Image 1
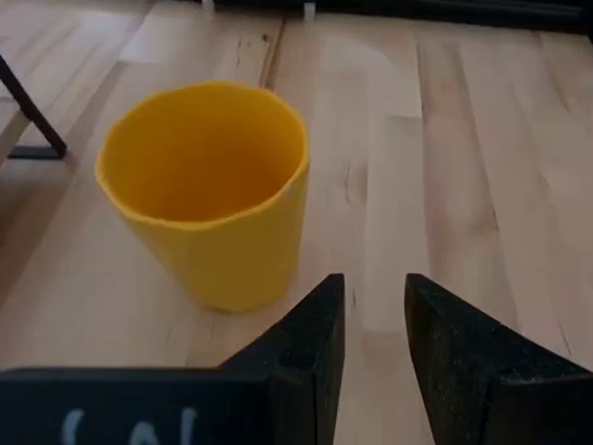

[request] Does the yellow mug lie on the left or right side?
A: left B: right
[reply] A: left
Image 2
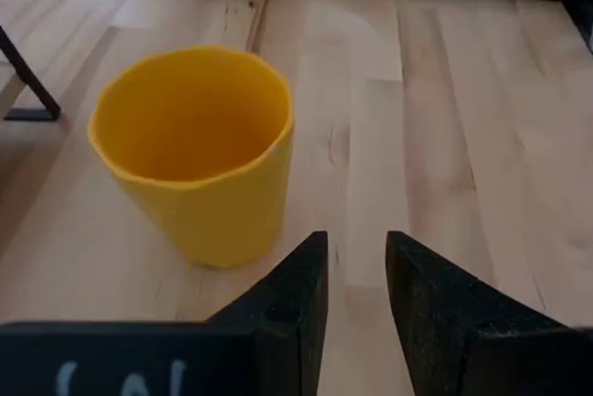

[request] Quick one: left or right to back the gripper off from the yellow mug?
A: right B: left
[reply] A: right
